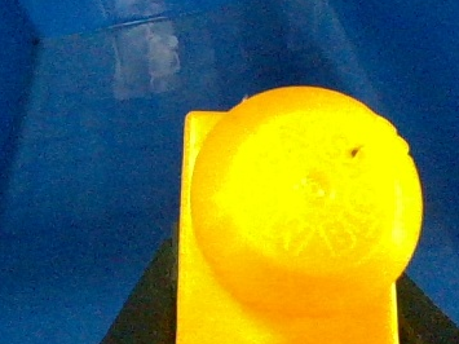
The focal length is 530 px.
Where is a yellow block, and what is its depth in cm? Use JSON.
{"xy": [301, 199], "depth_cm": 6.3}
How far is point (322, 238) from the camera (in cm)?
6.3
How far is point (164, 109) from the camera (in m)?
0.468
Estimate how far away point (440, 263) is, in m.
0.316
